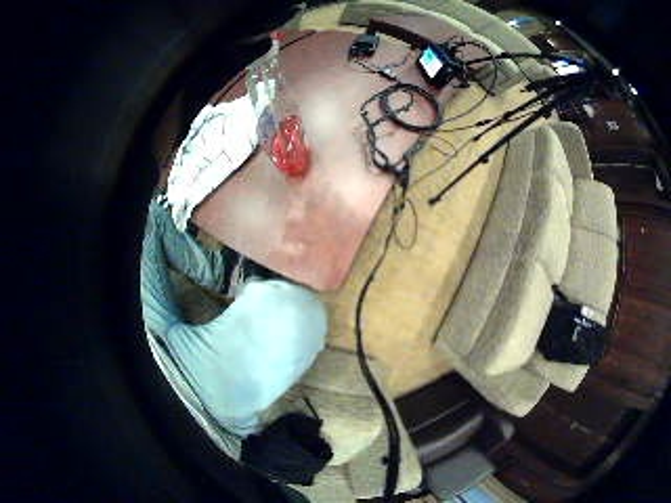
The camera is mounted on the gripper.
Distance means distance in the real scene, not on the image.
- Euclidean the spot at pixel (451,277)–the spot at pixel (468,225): 35.6 centimetres.
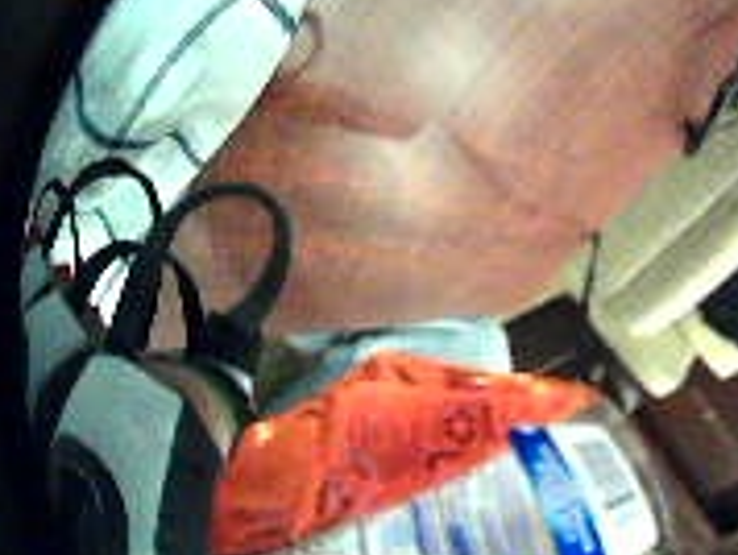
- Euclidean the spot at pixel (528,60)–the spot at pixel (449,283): 17.9 centimetres.
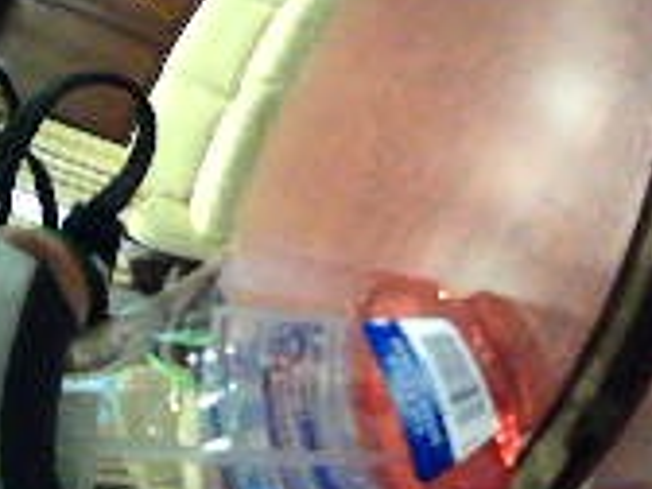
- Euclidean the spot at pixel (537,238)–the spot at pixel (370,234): 13.4 centimetres.
